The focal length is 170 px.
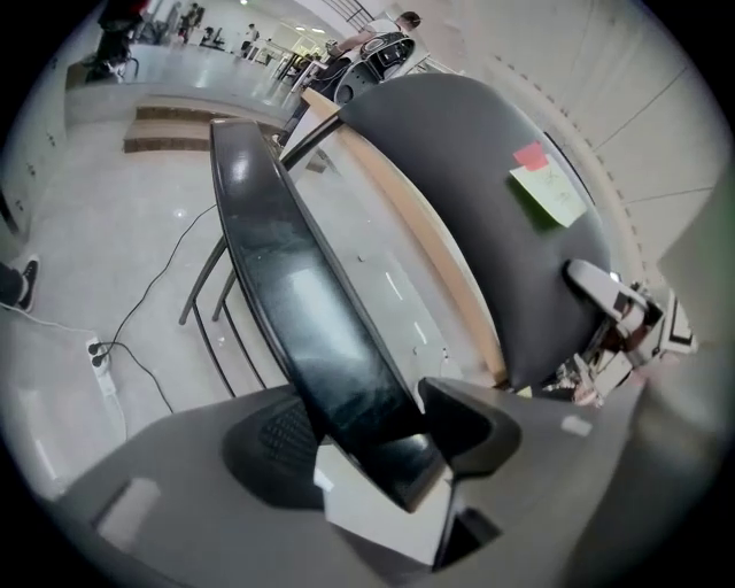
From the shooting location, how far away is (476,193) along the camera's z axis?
0.15m

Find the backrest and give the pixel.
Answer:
[482,217]

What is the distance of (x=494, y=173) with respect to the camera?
14.1 centimetres

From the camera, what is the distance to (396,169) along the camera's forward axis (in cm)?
20.6

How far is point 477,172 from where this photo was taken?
147 millimetres

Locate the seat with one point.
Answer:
(310, 333)

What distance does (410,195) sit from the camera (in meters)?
0.20

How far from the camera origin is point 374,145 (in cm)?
20.4

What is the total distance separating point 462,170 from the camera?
0.499 ft

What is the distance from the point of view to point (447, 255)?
199 millimetres
